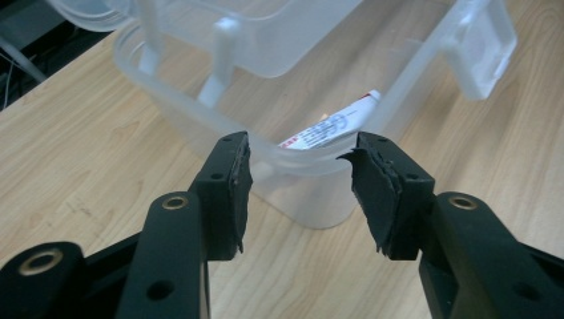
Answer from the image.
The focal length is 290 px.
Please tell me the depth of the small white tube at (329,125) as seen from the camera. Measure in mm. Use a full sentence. In this image, the depth of the small white tube at (329,125) is roughly 238mm.
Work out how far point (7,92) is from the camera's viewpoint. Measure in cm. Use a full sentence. The estimated depth of point (7,92) from the camera is 143.3cm.
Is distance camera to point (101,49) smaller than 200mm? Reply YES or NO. NO.
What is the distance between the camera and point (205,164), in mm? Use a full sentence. Point (205,164) appears at a camera distance of 88mm.
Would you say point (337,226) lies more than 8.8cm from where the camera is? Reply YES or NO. YES.
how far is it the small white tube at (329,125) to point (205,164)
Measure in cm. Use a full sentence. The vector from the small white tube at (329,125) to point (205,164) has a length of 16.5cm.
